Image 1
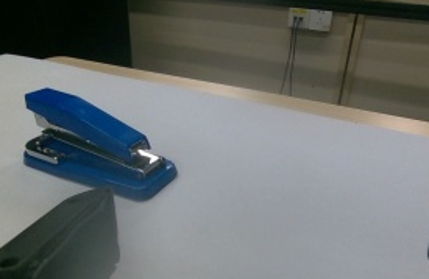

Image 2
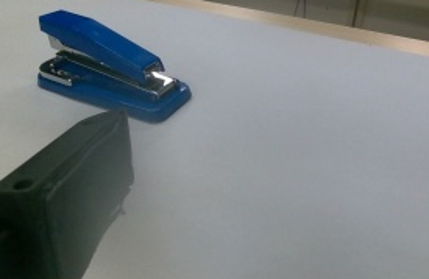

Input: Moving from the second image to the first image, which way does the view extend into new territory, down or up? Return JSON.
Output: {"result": "up"}
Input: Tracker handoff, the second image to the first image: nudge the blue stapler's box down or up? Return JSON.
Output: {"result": "down"}
